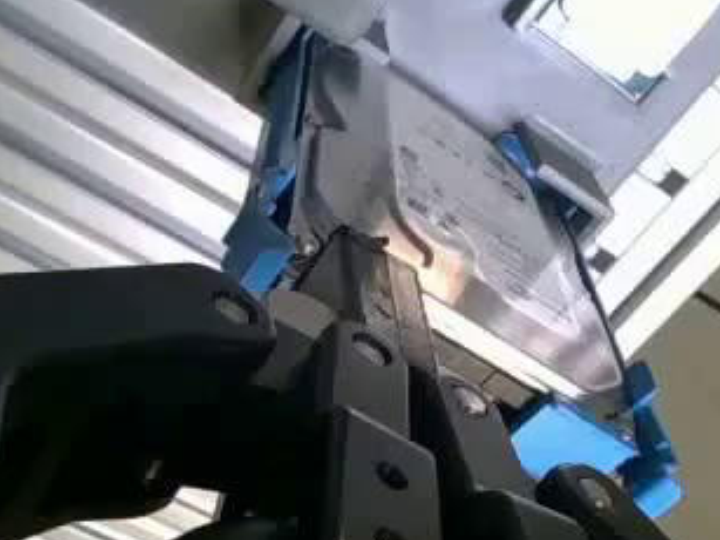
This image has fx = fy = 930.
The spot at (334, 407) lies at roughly 0.101m from the camera.
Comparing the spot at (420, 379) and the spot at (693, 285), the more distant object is the spot at (693, 285).
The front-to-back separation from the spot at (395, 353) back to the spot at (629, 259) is 0.249m.
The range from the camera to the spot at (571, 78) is 0.328m.
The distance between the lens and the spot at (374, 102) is 0.279m.
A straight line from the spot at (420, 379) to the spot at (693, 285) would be 0.283m long.
